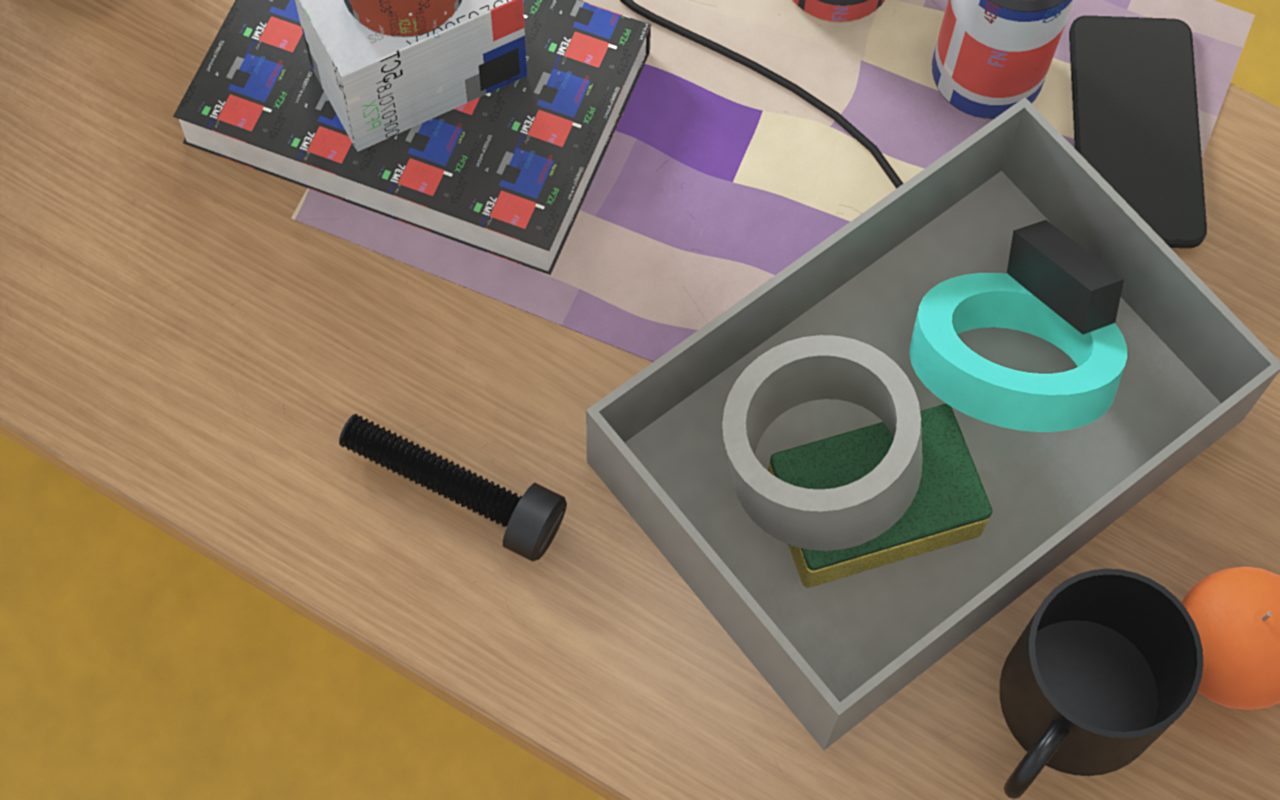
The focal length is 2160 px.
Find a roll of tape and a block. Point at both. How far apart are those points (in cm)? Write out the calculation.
Roll of tape: at (819, 380), depth: about 112.7 cm
Block: at (1065, 276), depth: about 114.2 cm
Gap in the image plane: about 14.3 cm
Depth gap = 114.2 - 112.7 = 1.5 cm
Total distance = sqrt(gap in the image plane^2 + depth gap^2) = sqrt(14.3^2 + 1.5^2) = 14.4 cm
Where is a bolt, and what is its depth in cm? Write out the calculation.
Pixel: (464, 487)
Opposite edges: (344, 427), (556, 533)
Size in pixels = sqrt((556 - 344)^2 + (533 - 427)^2) = 237 px
True size: about 12.7 cm
Depth = focal length * true size / size in pixels = 2160 * 12.7 / 237 = 115.7 cm
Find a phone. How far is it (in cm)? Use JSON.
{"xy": [1141, 118], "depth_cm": 124.4}
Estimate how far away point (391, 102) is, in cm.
117.1
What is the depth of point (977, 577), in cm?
114.2
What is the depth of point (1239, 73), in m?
2.036
